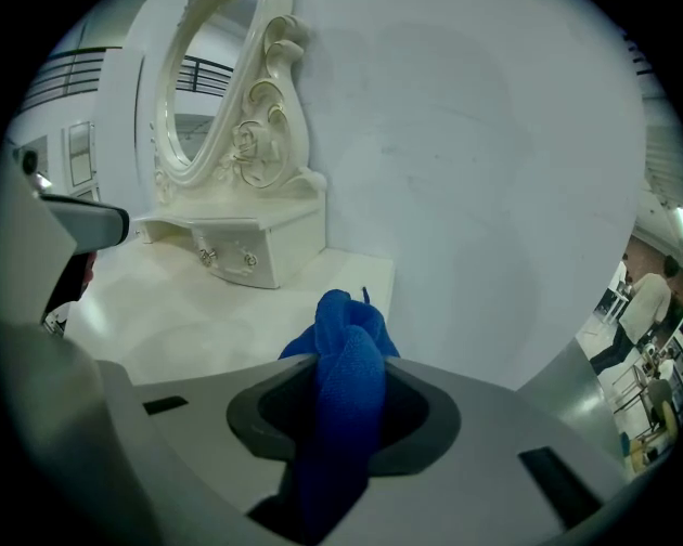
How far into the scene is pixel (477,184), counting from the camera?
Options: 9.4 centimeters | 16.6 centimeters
16.6 centimeters
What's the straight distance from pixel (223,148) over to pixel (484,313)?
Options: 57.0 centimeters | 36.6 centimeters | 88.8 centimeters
57.0 centimeters
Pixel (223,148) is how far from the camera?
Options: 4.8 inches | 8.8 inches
8.8 inches
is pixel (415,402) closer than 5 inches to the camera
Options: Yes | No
Yes
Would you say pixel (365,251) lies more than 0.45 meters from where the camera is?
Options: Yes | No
No
